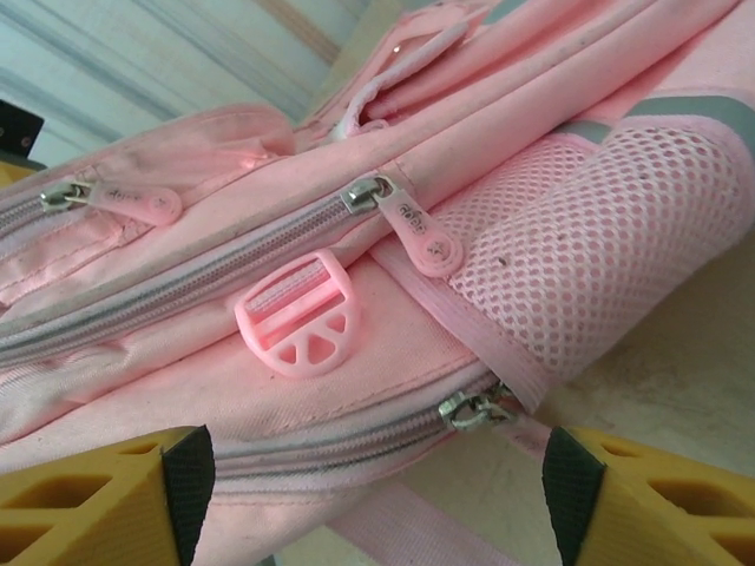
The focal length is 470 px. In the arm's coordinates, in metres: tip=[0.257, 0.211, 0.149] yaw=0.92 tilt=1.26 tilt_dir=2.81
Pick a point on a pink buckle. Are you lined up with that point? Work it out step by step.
Pink buckle: pixel (291, 330)
Going straight down, the gripper lands at: (643, 536)
Error right in the image ~ -0.029 m
Error up in the image ~ 0.038 m
Image right, in the arm's axes = (cos(yaw), sin(yaw)) = (cos(0.92), sin(0.92)) = (0.606, 0.796)
Image up, in the arm's axes = (-sin(yaw), cos(yaw)) = (-0.796, 0.606)
Move = error right * image right + error up * image up = -0.029 * (0.606, 0.796) + 0.038 * (-0.796, 0.606) = (-0.048, 0.000) m
Goal = tip + move = (0.257, 0.211) + (-0.048, 0.000) = (0.209, 0.211) m
Distance to move = sqrt((-0.048)**2 + 0.000**2) = 0.048 m
Lined up (within 0.02 m)? 0.048 >= 0.02, so no
